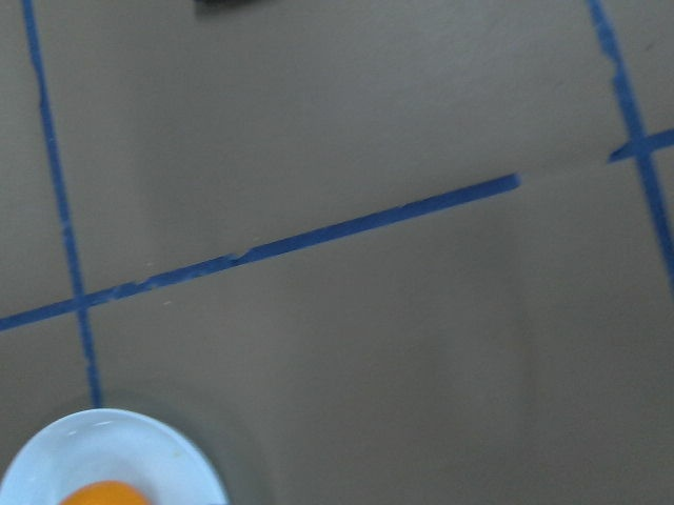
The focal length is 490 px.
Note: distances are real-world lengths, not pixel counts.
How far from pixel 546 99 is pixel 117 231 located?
316 millimetres

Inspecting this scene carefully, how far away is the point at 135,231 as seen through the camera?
364mm

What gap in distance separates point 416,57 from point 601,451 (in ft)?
0.909

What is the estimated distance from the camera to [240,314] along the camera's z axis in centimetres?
34.5

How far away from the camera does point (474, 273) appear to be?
0.315 meters

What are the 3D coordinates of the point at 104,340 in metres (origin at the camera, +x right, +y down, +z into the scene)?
(-0.175, 0.067, 0.365)

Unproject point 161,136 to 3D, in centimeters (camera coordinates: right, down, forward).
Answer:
(-13.2, -8.6, 36.4)

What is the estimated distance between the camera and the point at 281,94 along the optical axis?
0.347 m

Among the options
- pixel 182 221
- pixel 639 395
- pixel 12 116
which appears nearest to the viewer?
pixel 639 395

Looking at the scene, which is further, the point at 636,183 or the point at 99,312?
the point at 99,312

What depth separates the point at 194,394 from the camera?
0.348 meters

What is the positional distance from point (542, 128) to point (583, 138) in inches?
0.99

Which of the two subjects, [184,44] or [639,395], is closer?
[639,395]

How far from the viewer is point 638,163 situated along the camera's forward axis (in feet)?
0.978

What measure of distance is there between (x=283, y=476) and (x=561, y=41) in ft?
1.115

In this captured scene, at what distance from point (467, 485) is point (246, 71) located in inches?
12.58

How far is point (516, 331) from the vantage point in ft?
1.010

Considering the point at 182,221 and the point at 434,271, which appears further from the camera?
the point at 182,221

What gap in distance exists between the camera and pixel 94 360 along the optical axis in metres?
0.366

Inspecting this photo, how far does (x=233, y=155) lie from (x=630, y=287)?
0.275 meters

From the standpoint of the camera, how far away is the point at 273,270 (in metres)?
0.342

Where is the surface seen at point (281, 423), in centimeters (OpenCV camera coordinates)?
(-3.9, 11.9, 33.4)

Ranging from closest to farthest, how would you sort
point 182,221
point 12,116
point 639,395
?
1. point 639,395
2. point 182,221
3. point 12,116
